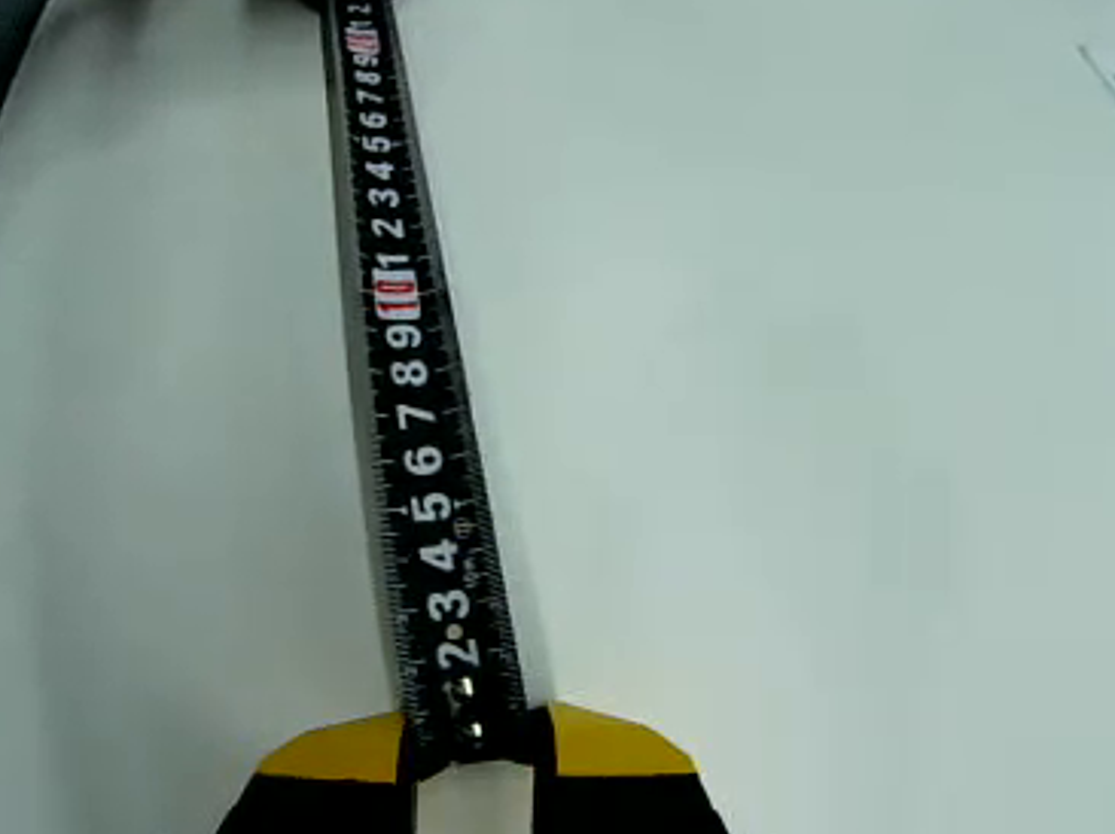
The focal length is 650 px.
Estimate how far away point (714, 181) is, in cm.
17.0
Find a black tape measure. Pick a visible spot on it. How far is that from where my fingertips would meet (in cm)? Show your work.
Where the fingertips would meet: pixel (496, 683), depth: about 12.5 cm
Black tape measure: pixel (440, 561), depth: about 11.8 cm
Forward = object depth - fingertip depth = 11.8 - 12.5 = -0.7 cm
Right of the fingertips: about -1.1 cm
Down from the fingertips: about -2.9 cm
Straight-line distance = sqrt(forward^2 + right^2 + down^2) = sqrt((-0.7)^2 + (-1.1)^2 + (-2.9)^2) = 3.2 cm
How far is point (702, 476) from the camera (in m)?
0.14
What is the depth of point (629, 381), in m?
0.15
